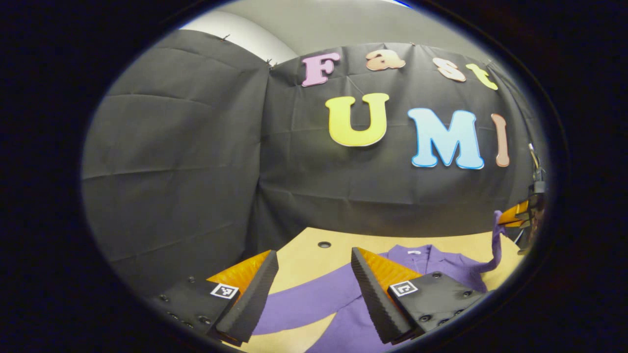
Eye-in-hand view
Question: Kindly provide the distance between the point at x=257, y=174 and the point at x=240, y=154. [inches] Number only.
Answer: 8.9

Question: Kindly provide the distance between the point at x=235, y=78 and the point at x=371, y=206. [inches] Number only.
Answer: 56.1

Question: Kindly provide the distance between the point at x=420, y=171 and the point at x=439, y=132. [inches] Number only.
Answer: 10.2

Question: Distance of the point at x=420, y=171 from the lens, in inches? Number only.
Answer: 24.6

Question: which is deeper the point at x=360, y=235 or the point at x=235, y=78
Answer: point at x=235, y=78

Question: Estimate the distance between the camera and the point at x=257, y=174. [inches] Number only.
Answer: 44.6

